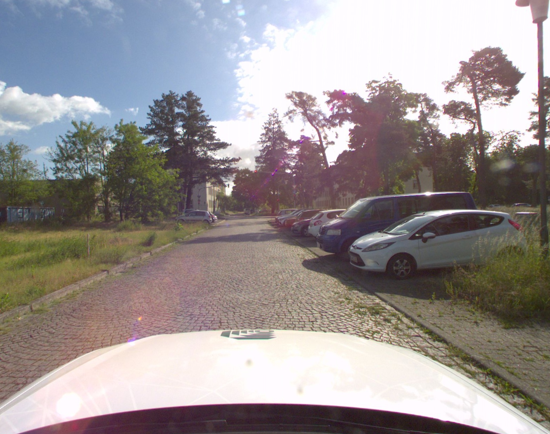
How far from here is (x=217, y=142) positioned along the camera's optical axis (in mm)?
54577

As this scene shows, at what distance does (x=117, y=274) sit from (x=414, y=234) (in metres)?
7.41

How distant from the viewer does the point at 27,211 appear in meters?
25.2

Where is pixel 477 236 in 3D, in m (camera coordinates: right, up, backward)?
(4.46, -0.42, -7.80)

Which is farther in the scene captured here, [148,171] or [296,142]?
[296,142]

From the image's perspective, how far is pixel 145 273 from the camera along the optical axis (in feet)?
26.6

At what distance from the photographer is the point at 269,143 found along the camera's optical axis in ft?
254

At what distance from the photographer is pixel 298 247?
13.6m

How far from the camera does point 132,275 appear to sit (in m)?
7.84

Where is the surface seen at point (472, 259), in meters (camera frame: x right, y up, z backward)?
(3.75, -0.79, -6.75)

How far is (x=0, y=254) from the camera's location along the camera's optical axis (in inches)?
376

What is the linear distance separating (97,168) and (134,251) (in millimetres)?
24048

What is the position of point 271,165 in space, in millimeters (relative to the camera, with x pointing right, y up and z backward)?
(-1274, 12054, -77332)

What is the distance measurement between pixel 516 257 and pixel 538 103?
2.73m

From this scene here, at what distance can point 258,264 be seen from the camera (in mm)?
9153

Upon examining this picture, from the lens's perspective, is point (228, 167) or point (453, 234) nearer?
point (453, 234)

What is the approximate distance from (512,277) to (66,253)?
10.3 m

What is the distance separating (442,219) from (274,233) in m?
12.6

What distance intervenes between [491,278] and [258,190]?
71270 mm

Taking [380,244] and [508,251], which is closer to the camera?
[508,251]

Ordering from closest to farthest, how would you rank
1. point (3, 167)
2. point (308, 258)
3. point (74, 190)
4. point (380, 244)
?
point (380, 244) → point (308, 258) → point (74, 190) → point (3, 167)

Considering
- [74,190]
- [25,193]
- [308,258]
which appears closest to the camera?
[308,258]

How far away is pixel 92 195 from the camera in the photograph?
28.6 metres
